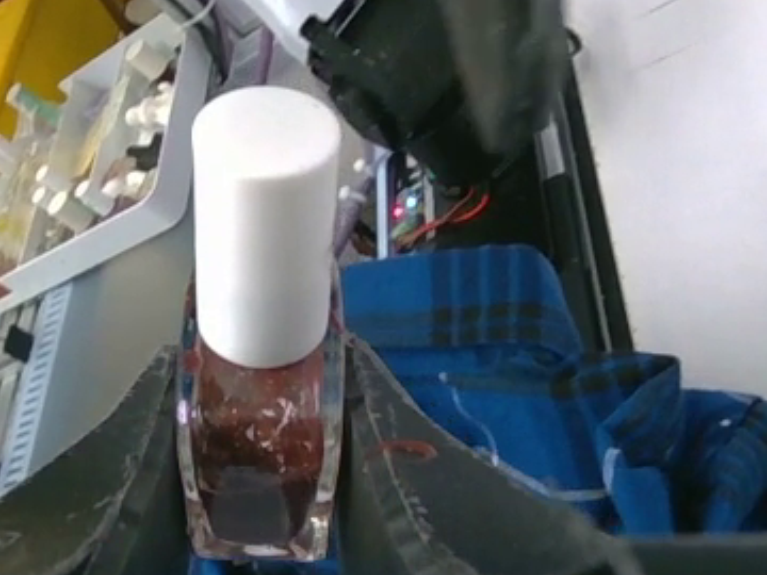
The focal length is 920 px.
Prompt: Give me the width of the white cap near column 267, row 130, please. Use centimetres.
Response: 1.5

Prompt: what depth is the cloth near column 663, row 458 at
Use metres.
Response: 0.270

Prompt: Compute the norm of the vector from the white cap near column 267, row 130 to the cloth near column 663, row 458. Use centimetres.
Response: 22.3

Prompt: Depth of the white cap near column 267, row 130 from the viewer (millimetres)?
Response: 94

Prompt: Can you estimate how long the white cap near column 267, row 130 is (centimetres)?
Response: 3.2

